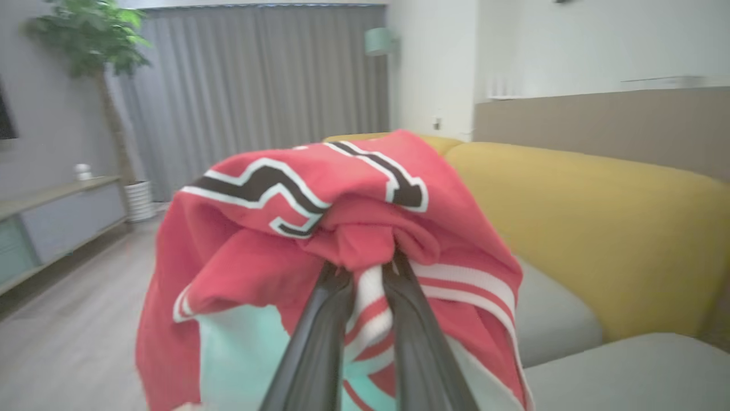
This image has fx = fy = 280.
* **far object point column 544, row 278 vs point column 284, row 82:** point column 284, row 82
* **far object point column 672, row 260 vs point column 394, row 63:** point column 394, row 63
* **far object point column 601, row 16 vs point column 224, row 19:** point column 224, row 19
